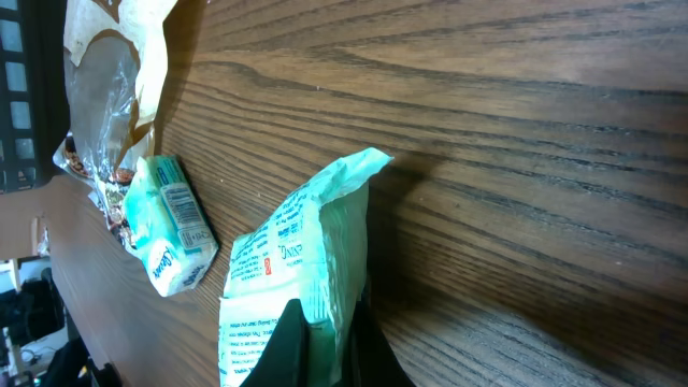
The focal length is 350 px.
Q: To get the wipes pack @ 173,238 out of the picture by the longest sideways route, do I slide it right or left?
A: right
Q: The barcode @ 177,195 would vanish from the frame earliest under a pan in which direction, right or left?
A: right
